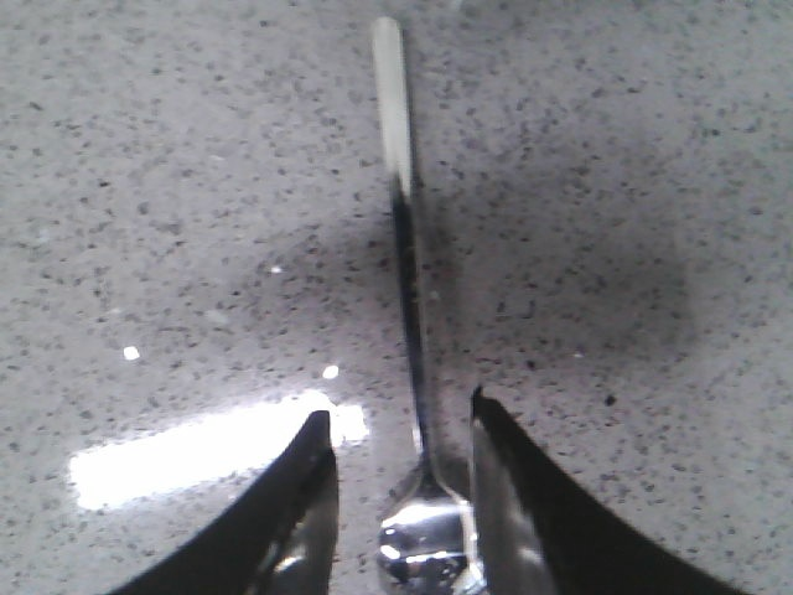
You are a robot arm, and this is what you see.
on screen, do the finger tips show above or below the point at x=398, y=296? below
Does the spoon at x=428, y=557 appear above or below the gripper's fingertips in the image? below
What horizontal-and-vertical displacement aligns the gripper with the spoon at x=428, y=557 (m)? right: 0.008, down: 0.078
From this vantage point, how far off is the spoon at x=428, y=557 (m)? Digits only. 0.194
